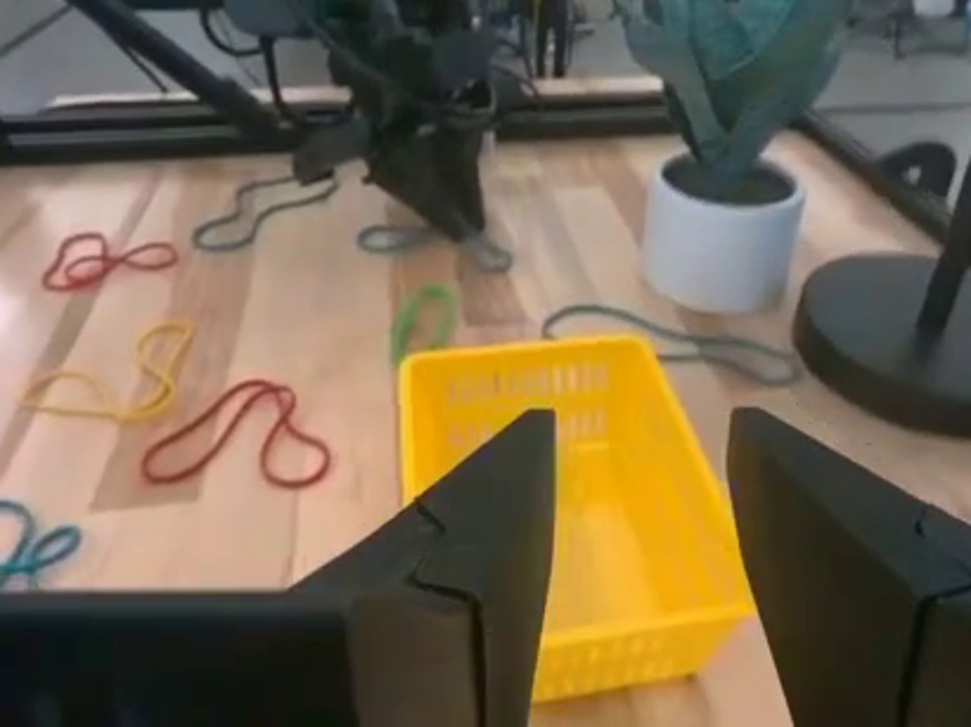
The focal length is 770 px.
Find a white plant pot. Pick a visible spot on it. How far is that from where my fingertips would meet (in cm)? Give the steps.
Where the fingertips would meet: at (647, 438), depth ≈ 10.9 cm
White plant pot: at (718, 249), depth ≈ 46.3 cm
Ahead = object depth − fingertip depth = 46.3 − 10.9 = 35.4 cm
Right of the fingertips ≈ 7.7 cm
Down from the fingertips ≈ -5.3 cm
Total distance = √(ahead² + right² + down²) = √(35.4² + 7.7² + (-5.3)²) = 36.6 cm
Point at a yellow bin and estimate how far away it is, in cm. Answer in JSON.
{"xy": [640, 640], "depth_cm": 24.9}
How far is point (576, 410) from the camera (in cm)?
35.8
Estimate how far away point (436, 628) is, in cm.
4.8
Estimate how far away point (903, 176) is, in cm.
64.8
